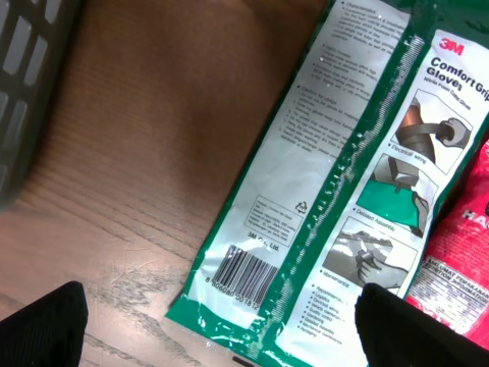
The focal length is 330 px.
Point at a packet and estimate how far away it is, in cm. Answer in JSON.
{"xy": [290, 256], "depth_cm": 22.0}
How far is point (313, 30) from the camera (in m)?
0.235
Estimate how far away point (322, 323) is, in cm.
21.9
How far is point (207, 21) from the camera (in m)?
0.233
